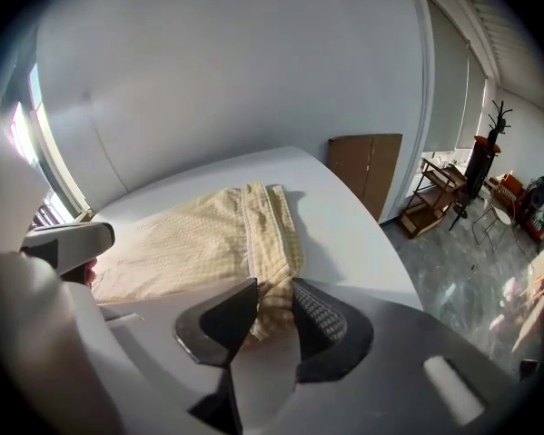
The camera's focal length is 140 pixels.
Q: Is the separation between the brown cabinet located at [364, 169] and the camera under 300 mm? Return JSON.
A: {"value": false}
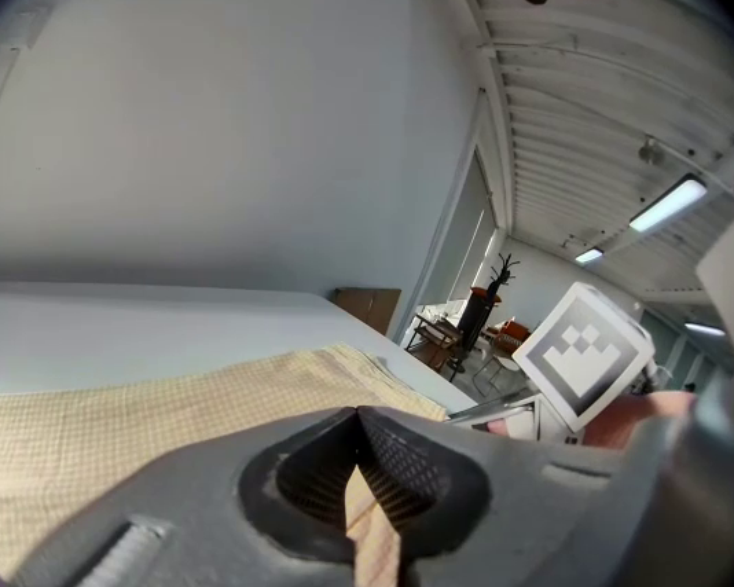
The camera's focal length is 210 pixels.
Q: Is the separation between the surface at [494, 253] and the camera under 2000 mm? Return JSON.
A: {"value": false}
